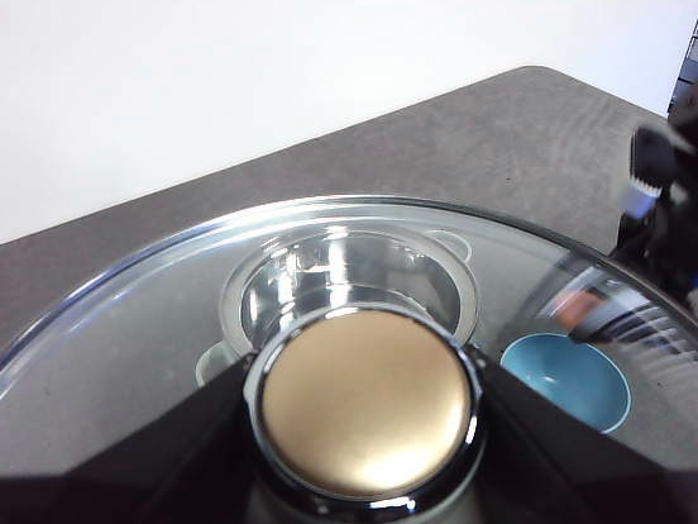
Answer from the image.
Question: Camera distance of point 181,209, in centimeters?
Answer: about 84.9 centimeters

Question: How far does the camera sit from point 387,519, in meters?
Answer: about 0.085 meters

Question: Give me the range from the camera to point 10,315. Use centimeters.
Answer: about 69.7 centimeters

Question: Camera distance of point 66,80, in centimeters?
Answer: about 73.3 centimeters

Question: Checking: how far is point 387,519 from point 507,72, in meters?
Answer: about 1.212 meters

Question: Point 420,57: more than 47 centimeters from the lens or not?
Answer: yep

